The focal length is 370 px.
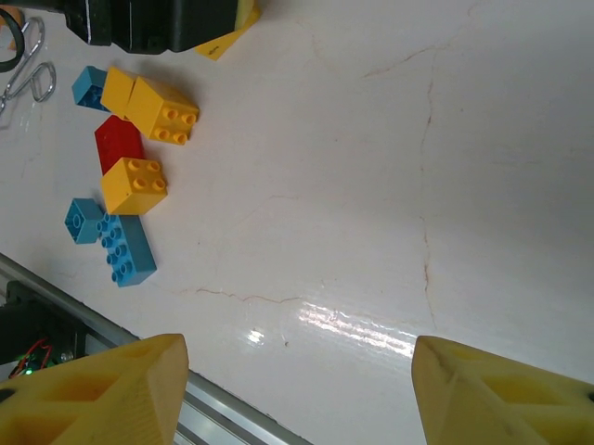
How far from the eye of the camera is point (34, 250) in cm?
45.5

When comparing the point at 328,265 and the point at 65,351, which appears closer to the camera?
the point at 328,265

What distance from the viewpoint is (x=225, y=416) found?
264 millimetres

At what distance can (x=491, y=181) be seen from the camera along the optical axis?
0.16m

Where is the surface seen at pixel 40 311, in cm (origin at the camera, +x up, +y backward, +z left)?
(-10.3, -41.6, 29.3)

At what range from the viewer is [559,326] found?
0.486ft

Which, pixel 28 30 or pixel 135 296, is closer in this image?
pixel 135 296

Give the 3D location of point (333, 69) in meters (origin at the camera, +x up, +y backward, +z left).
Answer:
(0.087, -0.207, -0.022)

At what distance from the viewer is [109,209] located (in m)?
0.29

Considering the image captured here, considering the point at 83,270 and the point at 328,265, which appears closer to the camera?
the point at 328,265

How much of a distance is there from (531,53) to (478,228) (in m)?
0.08

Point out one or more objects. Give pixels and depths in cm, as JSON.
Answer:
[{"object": "loose bricks", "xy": [134, 184], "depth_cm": 27.4}]

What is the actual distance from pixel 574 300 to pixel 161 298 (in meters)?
0.28

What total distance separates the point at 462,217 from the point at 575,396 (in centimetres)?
11.4

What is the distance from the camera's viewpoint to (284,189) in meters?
0.23

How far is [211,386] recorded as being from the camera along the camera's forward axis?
27.2 centimetres

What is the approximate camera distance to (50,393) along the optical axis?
0.07 metres

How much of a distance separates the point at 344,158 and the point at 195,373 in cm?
20.2
